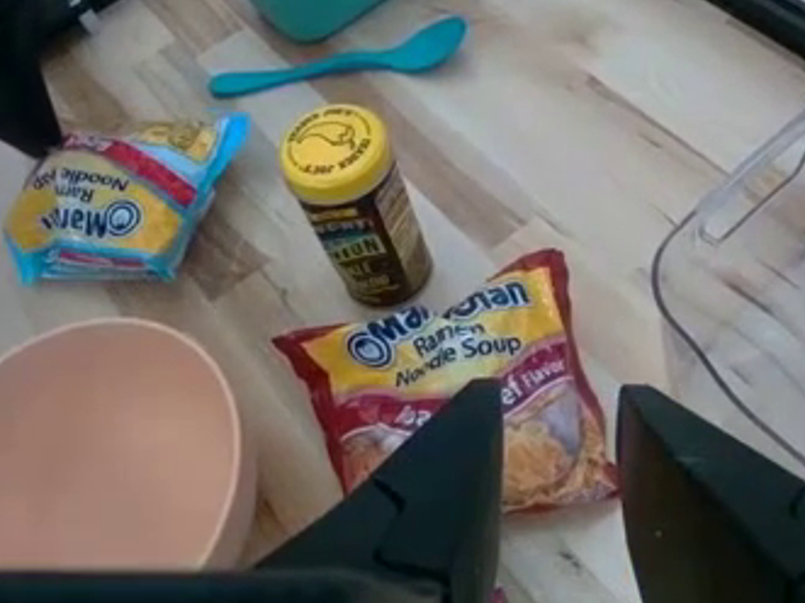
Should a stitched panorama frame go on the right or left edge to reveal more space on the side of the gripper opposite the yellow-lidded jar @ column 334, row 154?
right
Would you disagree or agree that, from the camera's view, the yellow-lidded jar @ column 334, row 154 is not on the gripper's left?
disagree
